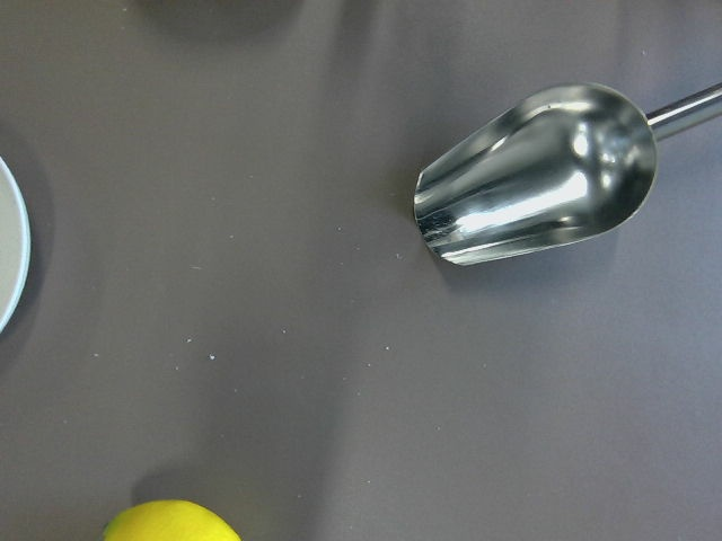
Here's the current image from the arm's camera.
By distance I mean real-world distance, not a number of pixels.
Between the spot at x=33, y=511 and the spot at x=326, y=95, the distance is 343 millimeters.
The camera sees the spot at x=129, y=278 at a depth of 358 millimeters.
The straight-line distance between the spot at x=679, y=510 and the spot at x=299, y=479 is 241 millimeters.
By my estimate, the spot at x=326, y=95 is 367 millimeters from the camera.
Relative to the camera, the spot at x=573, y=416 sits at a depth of 336 millimeters.
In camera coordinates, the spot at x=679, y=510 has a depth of 327 millimeters.
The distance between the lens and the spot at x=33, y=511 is 344 millimeters.
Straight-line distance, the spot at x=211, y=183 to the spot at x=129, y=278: 87 millimeters.
